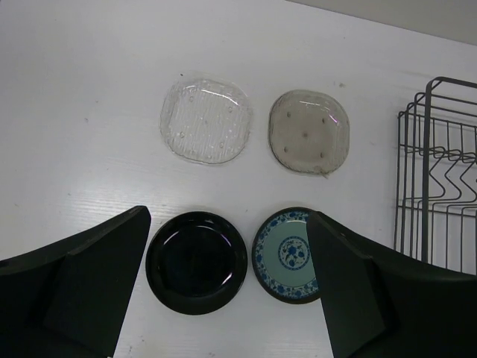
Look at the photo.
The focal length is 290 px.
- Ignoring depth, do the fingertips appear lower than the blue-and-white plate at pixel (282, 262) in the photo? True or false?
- False
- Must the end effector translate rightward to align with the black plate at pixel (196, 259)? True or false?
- False
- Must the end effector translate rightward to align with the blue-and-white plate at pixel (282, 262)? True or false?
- True
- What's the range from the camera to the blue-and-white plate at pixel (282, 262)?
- ~47.0 cm
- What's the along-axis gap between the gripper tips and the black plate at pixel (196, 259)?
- ~10.8 cm
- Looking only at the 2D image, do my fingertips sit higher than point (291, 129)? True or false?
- False
